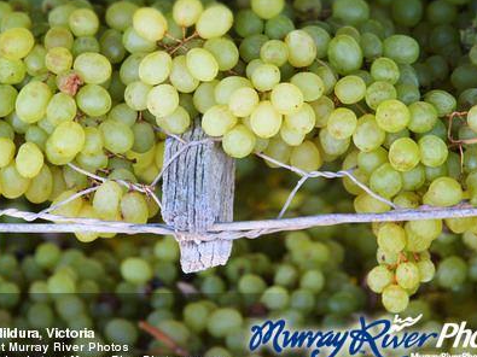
check: width of the weathered wooden stake at pixel 198,198 < 3 inches?
A. Yes
B. No

A.

wondering how long the weathered wooden stake at pixel 198,198 is
A. 1.7 inches
B. 3.1 inches
C. 1.0 inches
D. 0.5 inches

B.

In this picture, how far from the camera is the weathered wooden stake at pixel 198,198?
A. 8.7 inches
B. 13.3 inches
C. 5.6 inches
D. 20.5 inches

D.

